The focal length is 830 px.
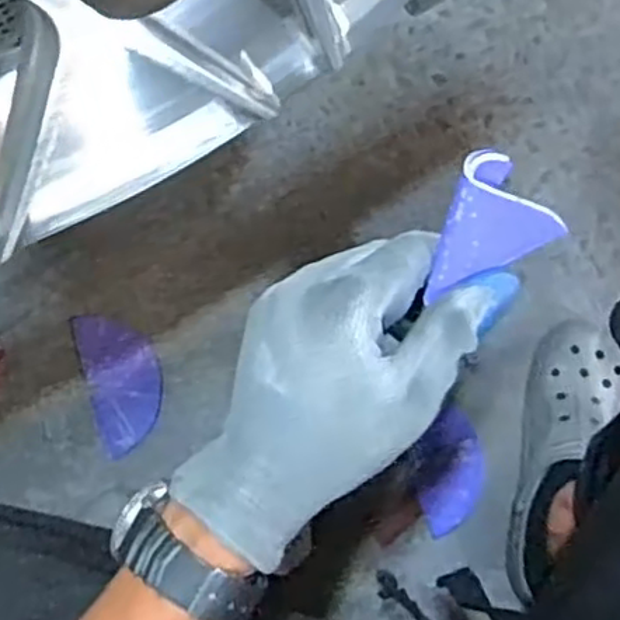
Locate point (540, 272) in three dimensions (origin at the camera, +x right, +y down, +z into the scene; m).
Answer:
(0.238, -0.040, 0.871)

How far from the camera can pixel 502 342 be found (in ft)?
2.77

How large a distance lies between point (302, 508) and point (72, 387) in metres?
0.54

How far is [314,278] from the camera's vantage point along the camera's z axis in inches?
13.90

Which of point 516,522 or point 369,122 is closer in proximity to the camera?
point 516,522

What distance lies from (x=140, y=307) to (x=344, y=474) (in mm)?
551

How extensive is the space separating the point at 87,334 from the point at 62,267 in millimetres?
79

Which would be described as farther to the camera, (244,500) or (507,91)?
(507,91)

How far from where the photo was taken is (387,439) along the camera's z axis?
34.3 centimetres

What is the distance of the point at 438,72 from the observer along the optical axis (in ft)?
3.02

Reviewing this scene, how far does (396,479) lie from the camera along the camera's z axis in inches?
32.23

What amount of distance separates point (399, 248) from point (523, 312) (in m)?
0.51

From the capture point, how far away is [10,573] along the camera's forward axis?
0.39 m

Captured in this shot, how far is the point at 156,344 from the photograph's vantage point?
84.6 centimetres

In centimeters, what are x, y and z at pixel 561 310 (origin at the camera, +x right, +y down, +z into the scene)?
(24.7, 0.0, 83.4)

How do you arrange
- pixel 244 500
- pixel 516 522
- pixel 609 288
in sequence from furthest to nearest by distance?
1. pixel 609 288
2. pixel 516 522
3. pixel 244 500

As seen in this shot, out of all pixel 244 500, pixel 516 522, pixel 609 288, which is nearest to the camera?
pixel 244 500

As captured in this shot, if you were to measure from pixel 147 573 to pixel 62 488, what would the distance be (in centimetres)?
49.9

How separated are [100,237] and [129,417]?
194mm

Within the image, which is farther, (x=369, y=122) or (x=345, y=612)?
(x=369, y=122)

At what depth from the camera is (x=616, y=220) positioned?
88.1 cm

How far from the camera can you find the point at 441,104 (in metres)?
0.92

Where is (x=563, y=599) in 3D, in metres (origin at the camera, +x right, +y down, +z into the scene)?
(0.139, 0.159, 0.476)
